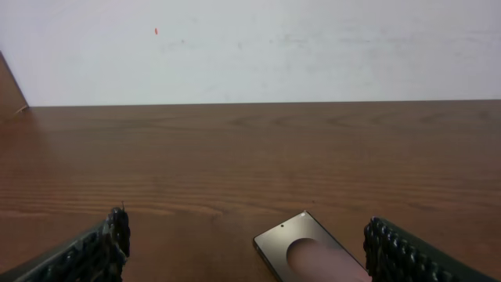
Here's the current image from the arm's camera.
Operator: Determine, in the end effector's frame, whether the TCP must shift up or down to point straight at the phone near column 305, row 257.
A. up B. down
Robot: B. down
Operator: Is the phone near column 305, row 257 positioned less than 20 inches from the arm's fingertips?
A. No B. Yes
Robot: B. Yes
